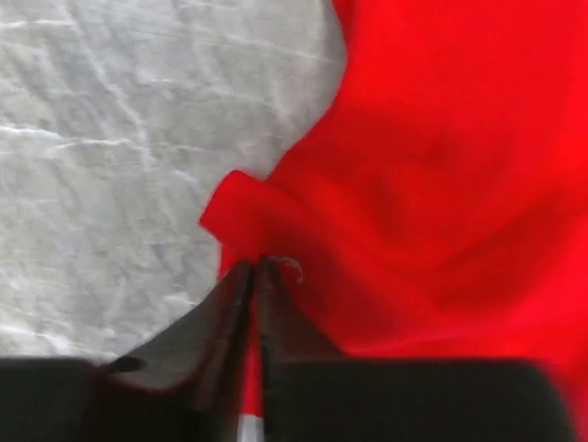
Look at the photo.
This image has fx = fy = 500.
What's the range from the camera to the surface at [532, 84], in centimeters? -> 13.9 cm
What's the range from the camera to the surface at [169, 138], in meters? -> 0.143 m
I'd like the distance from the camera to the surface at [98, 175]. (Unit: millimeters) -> 146 mm
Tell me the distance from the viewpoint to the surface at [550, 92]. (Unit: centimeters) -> 14.0 cm
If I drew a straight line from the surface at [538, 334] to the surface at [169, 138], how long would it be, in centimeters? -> 13.6 cm
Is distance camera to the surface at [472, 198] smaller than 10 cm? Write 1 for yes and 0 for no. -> 0
